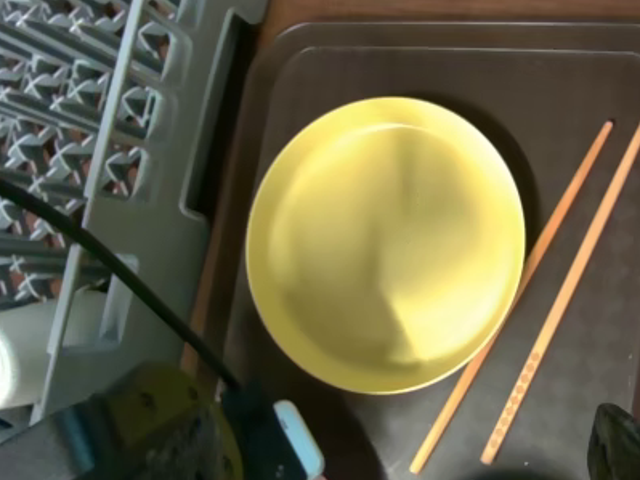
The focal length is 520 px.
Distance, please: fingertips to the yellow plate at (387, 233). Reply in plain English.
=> Straight-line range from the fingertips to the yellow plate: 25.2 cm.
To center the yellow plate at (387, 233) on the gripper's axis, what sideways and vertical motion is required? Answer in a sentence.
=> To line the gripper up with the yellow plate at (387, 233) in its own frame, it should move 0.9 cm left and 5.6 cm down.
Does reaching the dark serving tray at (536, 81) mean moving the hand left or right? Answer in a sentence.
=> The side of the gripper that the dark serving tray is on is the right.
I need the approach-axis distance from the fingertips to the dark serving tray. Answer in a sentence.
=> Along where the gripper points, the separation between its tips and the dark serving tray is 26.6 cm.
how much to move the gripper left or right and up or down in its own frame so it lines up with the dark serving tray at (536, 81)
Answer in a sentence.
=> The in-plane displacement from the gripper axis to the dark serving tray at (536, 81) amounts to 8.4 cm right and 3.7 cm up.
